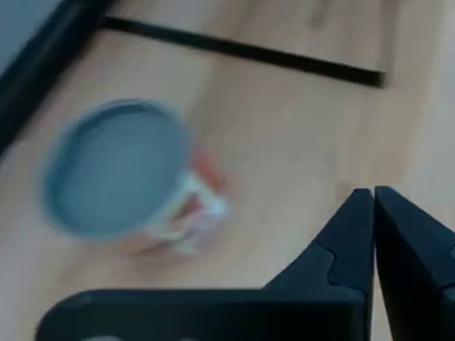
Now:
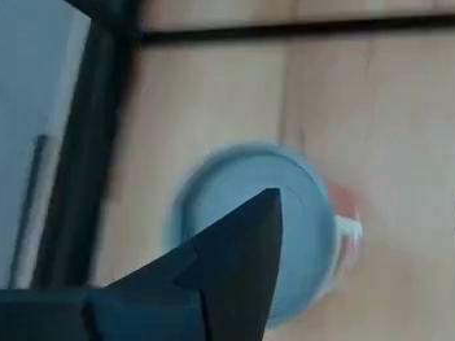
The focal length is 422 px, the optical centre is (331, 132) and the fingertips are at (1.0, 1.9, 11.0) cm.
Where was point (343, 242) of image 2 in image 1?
[191, 202]
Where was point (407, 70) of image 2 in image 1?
[305, 101]
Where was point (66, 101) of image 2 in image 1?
[17, 49]
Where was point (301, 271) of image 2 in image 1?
[136, 206]
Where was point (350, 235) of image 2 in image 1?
[204, 203]
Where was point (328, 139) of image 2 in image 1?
[224, 135]
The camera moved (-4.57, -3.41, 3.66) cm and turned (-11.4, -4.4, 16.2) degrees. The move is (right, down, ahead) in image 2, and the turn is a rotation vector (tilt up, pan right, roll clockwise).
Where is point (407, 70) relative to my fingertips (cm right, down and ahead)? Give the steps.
Match in image 1: (305, 101)
Lens distortion: small
Corrected for the turn = (305, 101) rotated by (11.4, 4.4, -16.2) degrees = (317, 20)
Parallax in x = 317 - 407 = -90 px
Pixels from centre = 317 - 331 = -14 px
Depth = (focal length * move right - pixels from centre * move ahead) / parallax = (422 * (-4.57) - (-14) * 3.66) / (-90) = (-1928.54 - (-51.24)) / (-90) = -1877.3 / (-90) = 20.9 cm
Right of the camera = (x - centre x) * depth / focal length = (407 - 331) * 20.9 / 422 = 3.8 cm
Down from the camera = (y - centre y) * depth / focal length = (70 - 132) * 20.9 / 422 = -3.1 cm
Offset = (right, down, depth) - fingertips = (3.8, -3.1, 20.9) - (1.0, 1.9, 11.0) = (2.8, -5.0, 9.9) cm
If I closed now, would that point be between the fingertips? no
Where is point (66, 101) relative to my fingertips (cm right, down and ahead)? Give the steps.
Match in image 1: (17, 49)
Lens distortion: small
Corrected for the turn = (17, 49) rotated by (11.4, 4.4, -16.2) degrees = (32, 53)
Parallax in y = 53 - 101 = -48 px
Pixels from centre = 53 - 132 = -79 px
Depth = (focal length * move down - pixels from centre * move ahead) / parallax = (422 * (-3.41) - (-79) * 3.66) / (-48) = (-1439.02 - (-289.14)) / (-48) = -1149.88 / (-48) = 24.0 cm
Right of the camera ≈ -15.3 cm
Down from the camera ≈ -1.8 cm
Offset = (right, down, depth) - fingertips = (-15.3, -1.8, 24.0) - (1.0, 1.9, 11.0) = (-16.3, -3.7, 13.0) cm
If I closed now, would that point be between the fingertips? no
